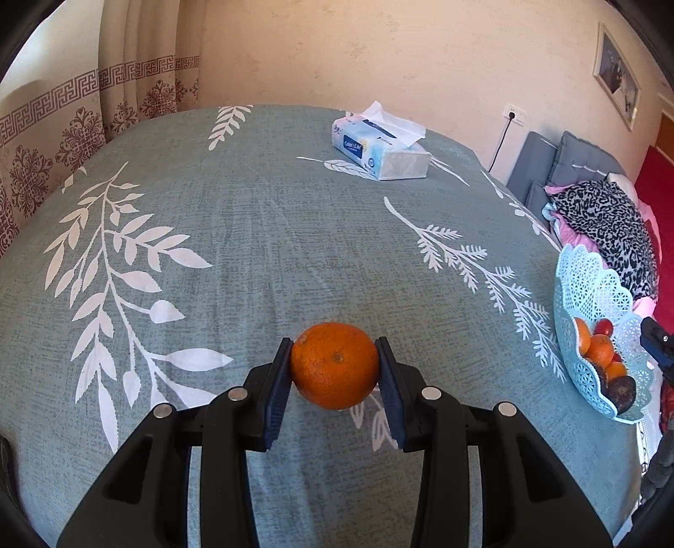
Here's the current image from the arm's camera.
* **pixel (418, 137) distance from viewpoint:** 28.5 cm.
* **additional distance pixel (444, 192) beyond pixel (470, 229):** 4.5 cm.
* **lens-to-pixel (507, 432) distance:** 5.4 cm.
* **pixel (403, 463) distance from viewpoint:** 11.2 cm.
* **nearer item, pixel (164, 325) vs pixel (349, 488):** Pixel (349, 488).
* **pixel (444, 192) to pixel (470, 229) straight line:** 7.4 cm.
